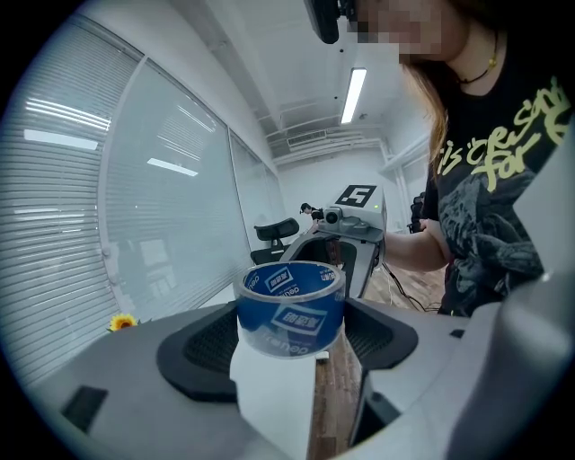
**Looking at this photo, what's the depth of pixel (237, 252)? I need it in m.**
The depth is 1.093 metres.

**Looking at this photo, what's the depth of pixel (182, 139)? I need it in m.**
The depth is 0.641 metres.

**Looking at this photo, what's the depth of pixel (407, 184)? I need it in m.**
The depth is 2.455 metres.

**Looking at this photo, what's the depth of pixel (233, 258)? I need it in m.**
The depth is 1.020 metres.

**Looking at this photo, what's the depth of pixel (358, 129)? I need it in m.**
The depth is 2.554 metres.

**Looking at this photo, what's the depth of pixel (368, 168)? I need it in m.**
The depth is 3.010 metres.

